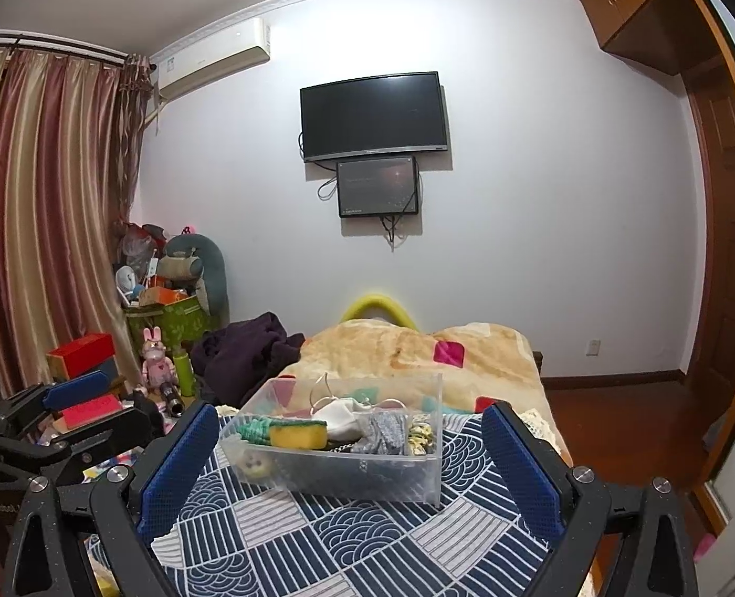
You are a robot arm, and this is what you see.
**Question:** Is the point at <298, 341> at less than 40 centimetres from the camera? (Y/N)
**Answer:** N.

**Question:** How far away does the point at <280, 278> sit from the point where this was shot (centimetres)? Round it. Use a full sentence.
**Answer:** The z-distance from the camera to the point at <280, 278> is 180 centimetres.

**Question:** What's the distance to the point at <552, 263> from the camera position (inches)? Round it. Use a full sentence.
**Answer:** The camera sees the point at <552, 263> at a depth of 59 inches.

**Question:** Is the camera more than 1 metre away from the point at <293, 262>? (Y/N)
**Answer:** Y.

